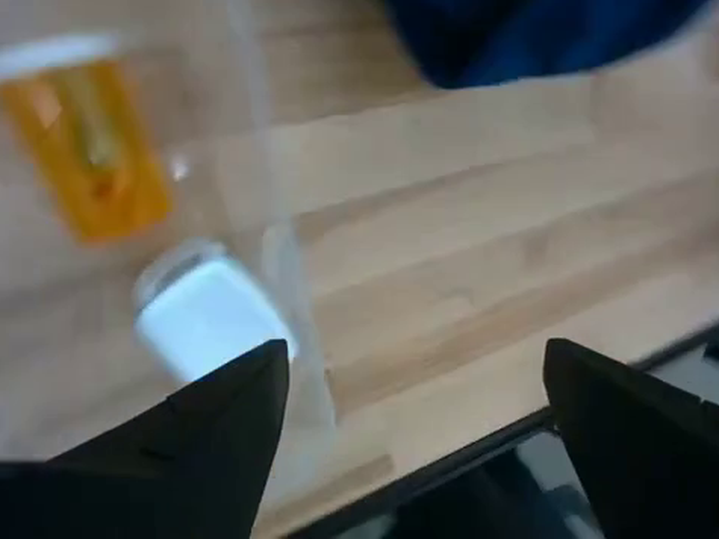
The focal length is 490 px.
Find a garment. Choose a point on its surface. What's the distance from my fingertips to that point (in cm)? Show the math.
Where the fingertips would meet: at (422, 356), depth ≈ 11.0 cm
Garment: at (485, 38), depth ≈ 19.2 cm
Ahead = object depth - fingertip depth = 19.2 - 11.0 = 8.2 cm
Right of the fingertips ≈ 3.3 cm
Down from the fingertips ≈ -11.0 cm
Straight-line distance = √(ahead² + right² + down²) = √(8.2² + 3.3² + (-11.0)²) = 14.1 cm
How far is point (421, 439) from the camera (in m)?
0.342
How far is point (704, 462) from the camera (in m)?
0.061
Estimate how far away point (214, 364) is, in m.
0.178
